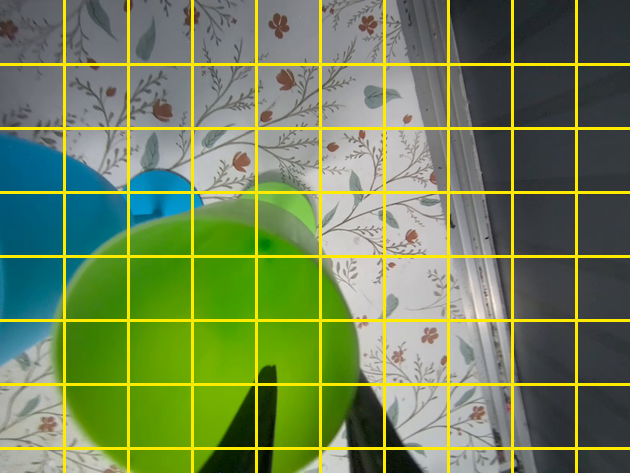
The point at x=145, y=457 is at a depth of 7.7 cm.
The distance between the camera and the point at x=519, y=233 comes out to 26.0 cm.
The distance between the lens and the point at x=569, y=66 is 17.7 cm.
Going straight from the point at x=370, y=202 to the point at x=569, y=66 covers 15.6 cm.
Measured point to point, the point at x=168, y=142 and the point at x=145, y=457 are 21.1 cm apart.
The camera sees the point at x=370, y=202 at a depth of 24.0 cm.
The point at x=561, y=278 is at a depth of 23.0 cm.
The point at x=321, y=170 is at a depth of 23.3 cm.
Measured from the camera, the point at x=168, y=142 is 22.1 cm away.
